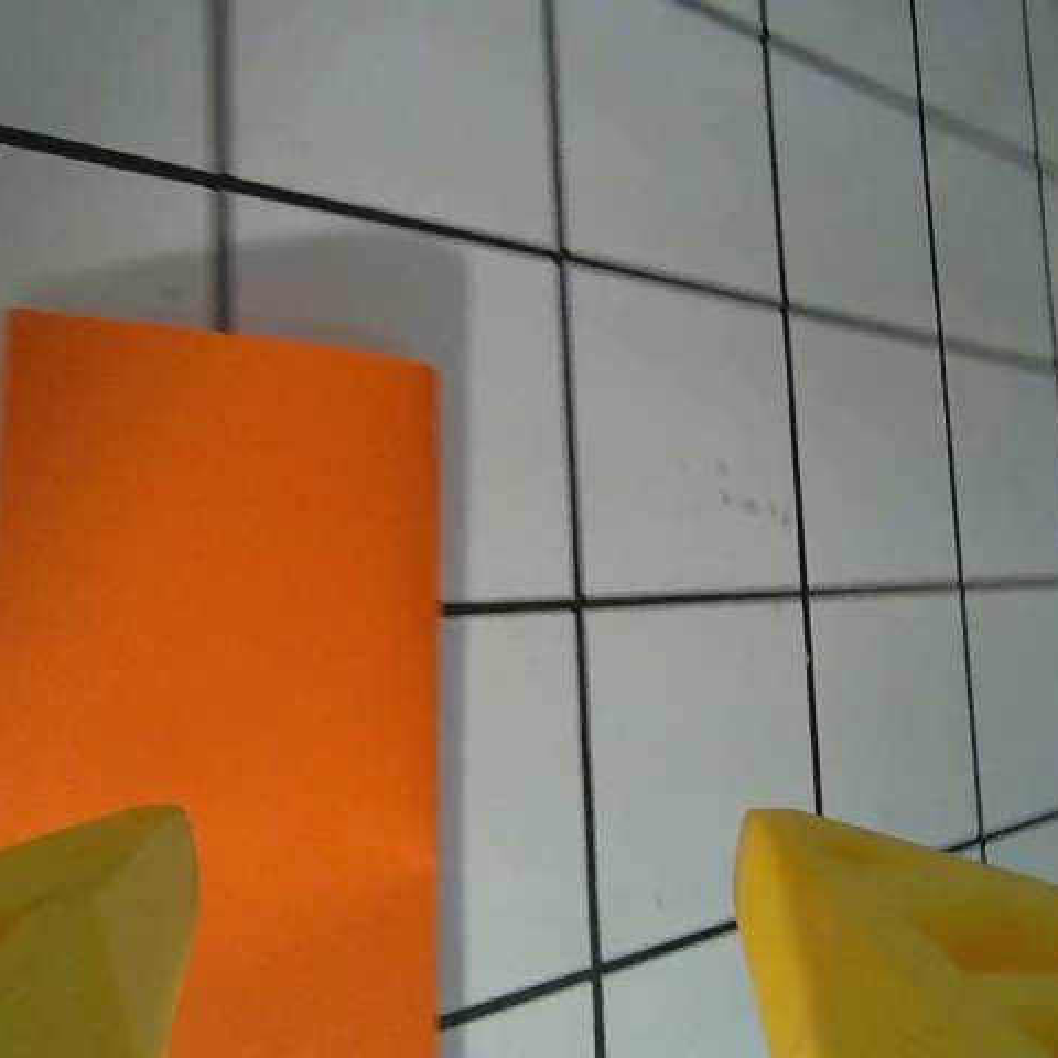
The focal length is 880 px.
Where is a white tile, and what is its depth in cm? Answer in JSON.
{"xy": [702, 743], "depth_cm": 26.4}
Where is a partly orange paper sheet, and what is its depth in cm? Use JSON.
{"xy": [217, 563], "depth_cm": 18.4}
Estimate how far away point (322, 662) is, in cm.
19.4
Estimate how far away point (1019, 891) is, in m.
0.07
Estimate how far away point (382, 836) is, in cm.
19.8
